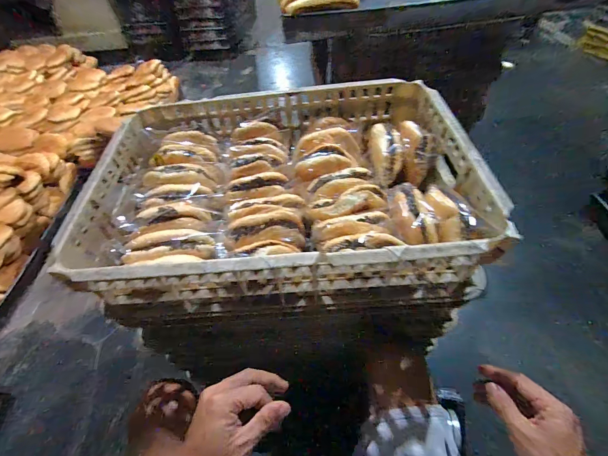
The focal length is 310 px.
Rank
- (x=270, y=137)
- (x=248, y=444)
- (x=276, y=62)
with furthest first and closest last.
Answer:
(x=276, y=62)
(x=270, y=137)
(x=248, y=444)

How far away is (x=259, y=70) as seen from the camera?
7.940 feet

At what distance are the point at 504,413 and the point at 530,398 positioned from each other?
0.122 feet

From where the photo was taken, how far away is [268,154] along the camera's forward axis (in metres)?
0.586

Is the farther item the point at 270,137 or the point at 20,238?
the point at 20,238

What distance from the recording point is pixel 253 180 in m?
0.554

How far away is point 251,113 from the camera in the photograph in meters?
0.643

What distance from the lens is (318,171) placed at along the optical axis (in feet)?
1.857

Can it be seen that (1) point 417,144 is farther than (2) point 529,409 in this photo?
Yes

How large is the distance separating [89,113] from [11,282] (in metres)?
0.938

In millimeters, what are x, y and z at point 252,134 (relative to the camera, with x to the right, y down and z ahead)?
(-107, -196, 633)

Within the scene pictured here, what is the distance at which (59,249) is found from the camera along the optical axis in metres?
0.410

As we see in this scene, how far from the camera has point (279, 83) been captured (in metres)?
2.413

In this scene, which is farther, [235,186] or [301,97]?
[301,97]

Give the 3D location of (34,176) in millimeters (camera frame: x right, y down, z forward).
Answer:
(-1123, -218, 1229)

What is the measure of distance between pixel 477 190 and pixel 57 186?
1661 mm

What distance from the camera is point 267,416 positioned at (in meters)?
0.327

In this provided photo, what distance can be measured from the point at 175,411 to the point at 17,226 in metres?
1.177

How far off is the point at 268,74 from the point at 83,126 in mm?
1394

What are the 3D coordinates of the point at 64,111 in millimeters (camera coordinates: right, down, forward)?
(-1283, -629, 1577)

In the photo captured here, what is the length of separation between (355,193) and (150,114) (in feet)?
1.550

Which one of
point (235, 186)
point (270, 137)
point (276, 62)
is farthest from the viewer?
point (276, 62)

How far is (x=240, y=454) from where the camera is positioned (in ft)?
1.007
